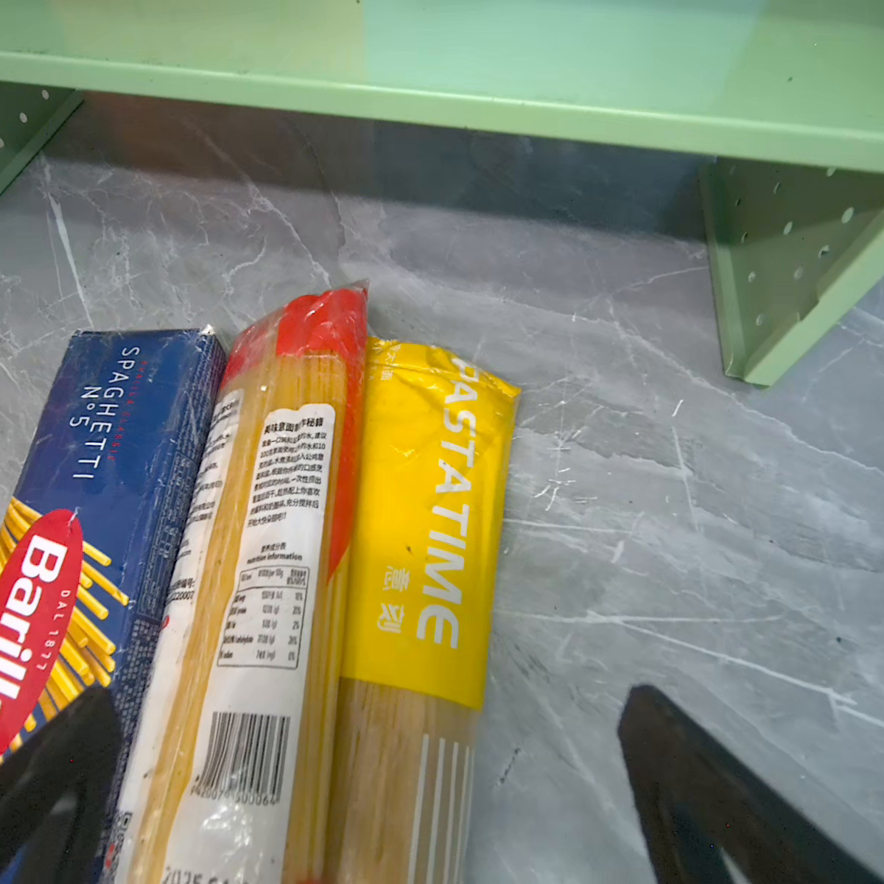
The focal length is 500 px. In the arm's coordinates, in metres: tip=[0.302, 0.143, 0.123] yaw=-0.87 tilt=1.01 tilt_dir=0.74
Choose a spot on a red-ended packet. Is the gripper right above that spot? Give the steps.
Red-ended packet: at (224, 799)
Going straight down, the gripper lands at: (382, 724)
Error right in the image ≈ -0.043 m
Error up in the image ≈ -0.017 m
Image right, in the arm's axes = (cos(yaw), sin(yaw)) = (cos(-0.87), sin(-0.87)) = (0.645, -0.764)
Image up, in the arm's axes = (-sin(yaw), cos(yaw)) = (0.764, 0.645)
Move = error right × image right + error up × image up = -0.043 × (0.645, -0.764) + (-0.017) × (0.764, 0.645) = (-0.041, 0.022) m
Target = tip + move = (0.302, 0.143) + (-0.041, 0.022) = (0.261, 0.165) m
Length of the move = √((-0.041)² + 0.022²) = 0.047 m
Lined up (within 0.02 m)? 0.047 ≥ 0.02, so no
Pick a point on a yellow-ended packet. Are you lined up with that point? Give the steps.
Yellow-ended packet: at (440, 412)
Going straight down, the gripper lands at: (382, 724)
Error right in the image ≈ 0.027 m
Error up in the image ≈ 0.114 m
Image right, in the arm's axes = (cos(yaw), sin(yaw)) = (cos(-0.87), sin(-0.87)) = (0.645, -0.764)
Image up, in the arm's axes = (-sin(yaw), cos(yaw)) = (0.764, 0.645)
Move = error right × image right + error up × image up = 0.027 × (0.645, -0.764) + 0.114 × (0.764, 0.645) = (0.105, 0.053) m
Target = tip + move = (0.302, 0.143) + (0.105, 0.053) = (0.407, 0.196) m
Length of the move = √(0.105² + 0.053²) = 0.118 m
Lined up (within 0.02 m)? 0.118 ≥ 0.02, so no
